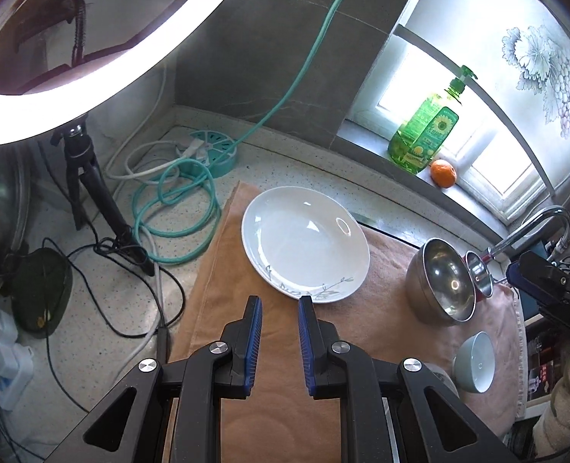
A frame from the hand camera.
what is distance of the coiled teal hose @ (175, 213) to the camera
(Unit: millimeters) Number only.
332
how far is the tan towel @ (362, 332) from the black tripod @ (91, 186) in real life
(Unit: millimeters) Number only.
356
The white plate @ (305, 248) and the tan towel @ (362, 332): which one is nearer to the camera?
tan towel
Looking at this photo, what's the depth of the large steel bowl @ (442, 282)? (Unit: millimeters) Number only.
325
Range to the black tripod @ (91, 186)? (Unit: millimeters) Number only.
170
